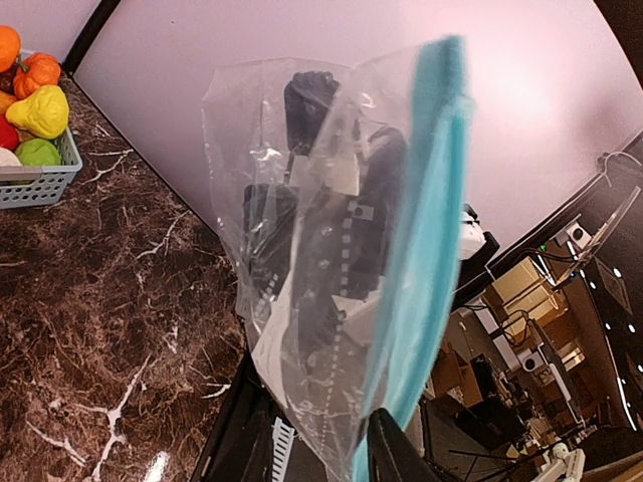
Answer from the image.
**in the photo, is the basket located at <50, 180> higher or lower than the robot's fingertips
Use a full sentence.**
In the photo, the basket located at <50, 180> appears higher than the robot's fingertips.

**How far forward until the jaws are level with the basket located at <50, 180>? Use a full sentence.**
Depth-wise, along the approach, the basket located at <50, 180> lies in front of the fingers by 27.9cm.

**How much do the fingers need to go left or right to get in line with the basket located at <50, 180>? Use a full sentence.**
To line the gripper up with the basket located at <50, 180>, it needs to move 33.3cm left.

